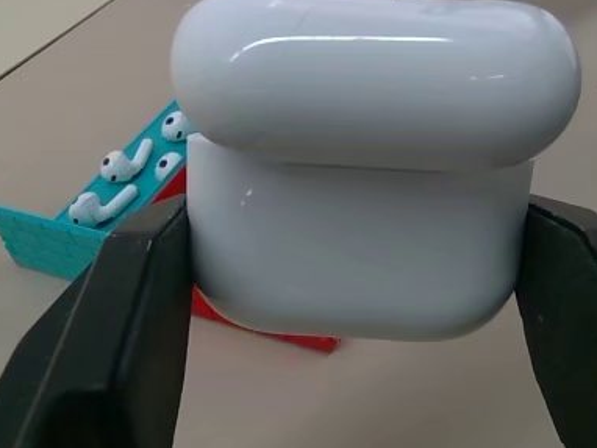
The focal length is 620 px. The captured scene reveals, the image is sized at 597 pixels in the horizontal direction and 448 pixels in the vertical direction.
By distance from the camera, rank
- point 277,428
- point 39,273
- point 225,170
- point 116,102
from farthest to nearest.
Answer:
1. point 116,102
2. point 39,273
3. point 277,428
4. point 225,170

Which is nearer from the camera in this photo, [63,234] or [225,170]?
[225,170]

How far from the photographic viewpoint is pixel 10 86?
38.6cm

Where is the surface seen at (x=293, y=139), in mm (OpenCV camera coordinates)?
(-1, -10, 75)

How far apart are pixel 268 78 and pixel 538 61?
3.1 cm

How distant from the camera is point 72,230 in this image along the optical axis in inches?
8.58

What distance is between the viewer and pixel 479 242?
86 mm

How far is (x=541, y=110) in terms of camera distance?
0.07 m

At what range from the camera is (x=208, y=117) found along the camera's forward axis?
75mm

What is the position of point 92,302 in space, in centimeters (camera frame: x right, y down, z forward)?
(-2.3, 0.9, 6.9)

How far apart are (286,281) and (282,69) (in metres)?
0.03

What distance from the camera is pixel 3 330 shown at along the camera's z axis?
0.739ft

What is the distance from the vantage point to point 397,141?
0.07m

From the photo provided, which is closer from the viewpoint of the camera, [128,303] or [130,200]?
[128,303]

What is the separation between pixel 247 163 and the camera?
0.279ft

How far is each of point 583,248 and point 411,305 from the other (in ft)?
0.08

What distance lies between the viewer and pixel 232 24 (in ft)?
0.24

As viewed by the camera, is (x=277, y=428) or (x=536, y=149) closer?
(x=536, y=149)

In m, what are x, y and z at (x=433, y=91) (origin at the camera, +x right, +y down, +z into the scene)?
(0.016, -0.015, 0.070)

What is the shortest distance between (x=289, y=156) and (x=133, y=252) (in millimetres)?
23

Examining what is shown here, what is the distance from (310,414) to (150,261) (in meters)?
0.12

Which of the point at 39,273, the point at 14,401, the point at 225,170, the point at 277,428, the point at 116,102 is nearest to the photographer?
the point at 14,401
